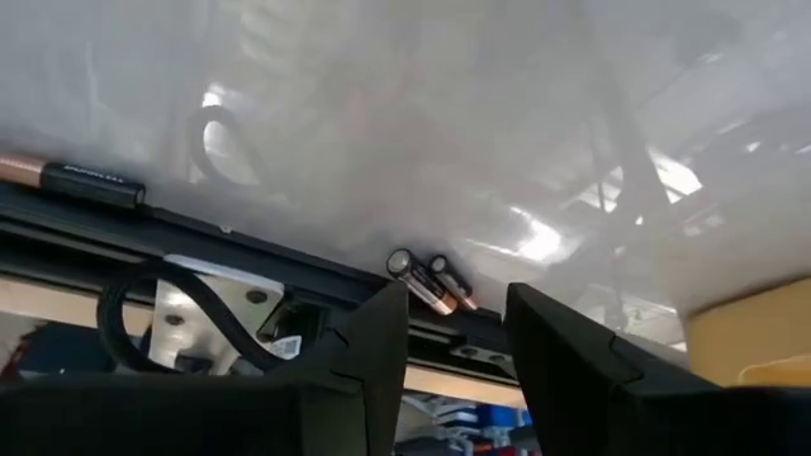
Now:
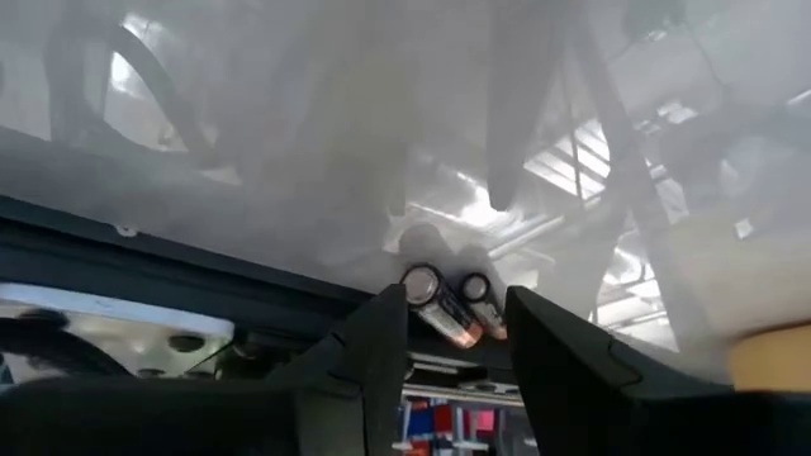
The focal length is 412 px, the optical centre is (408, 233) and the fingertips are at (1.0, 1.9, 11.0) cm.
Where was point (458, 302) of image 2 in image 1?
[428, 274]
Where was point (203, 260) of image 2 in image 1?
[267, 248]
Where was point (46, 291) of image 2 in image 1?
[184, 258]
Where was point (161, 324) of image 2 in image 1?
[243, 282]
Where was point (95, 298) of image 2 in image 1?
[209, 264]
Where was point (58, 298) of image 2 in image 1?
[190, 262]
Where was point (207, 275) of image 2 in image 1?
[269, 257]
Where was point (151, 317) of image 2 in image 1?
[237, 277]
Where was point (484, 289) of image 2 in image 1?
[444, 264]
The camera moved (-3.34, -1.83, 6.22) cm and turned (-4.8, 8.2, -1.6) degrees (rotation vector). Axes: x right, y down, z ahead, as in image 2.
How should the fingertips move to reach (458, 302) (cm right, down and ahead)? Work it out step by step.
In image 1: (428, 274)
Lens distortion: small
Without the rotation = (428, 274) rotated by (4.8, -8.2, 1.6) degrees = (368, 239)
Disparity in x = 368 - 458 = -90 px
Pixels from centre = 368 - 408 = -40 px
Depth = (focal length × move right - pixels from centre × move ahead) / disparity = (412 × (-3.34) - (-40) × 6.22) / (-90) = (-1376.08 - (-248.8)) / (-90) = -1127.28 / (-90) = 12.5 cm
Right of the camera = (x - centre x) × depth / focal length = (458 - 408) × 12.5 / 412 = 1.5 cm
Down from the camera = (y - centre y) × depth / focal length = (302 - 233) × 12.5 / 412 = 2.1 cm
Offset = (right, down, depth) - fingertips = (1.5, 2.1, 12.5) - (1.0, 1.9, 11.0) = (0.5, 0.2, 1.5) cm
Would closing now pinch that exact spot? maybe
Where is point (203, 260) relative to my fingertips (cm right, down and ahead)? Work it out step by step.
In image 1: (267, 248)
Lens distortion: small
Without the rotation = (267, 248) rotated by (4.8, -8.2, 1.6) degrees = (197, 208)
Disparity in y = 208 - 260 = -52 px
Pixels from centre = 208 - 233 = -25 px
Depth = (focal length × move down - pixels from centre × move ahead) / disparity = (412 × (-1.83) - (-25) × 6.22) / (-52) = (-753.96 - (-155.5)) / (-52) = -598.46 / (-52) = 11.5 cm
Right of the camera = (x - centre x) × depth / focal length = (203 - 408) × 11.5 / 412 = -5.7 cm
Down from the camera = (y - centre y) × depth / focal length = (260 - 233) × 11.5 / 412 = 0.8 cm
Offset = (right, down, depth) - fingertips = (-5.7, 0.8, 11.5) - (1.0, 1.9, 11.0) = (-6.7, -1.1, 0.5) cm
Would closing now pinch that exact spot? no
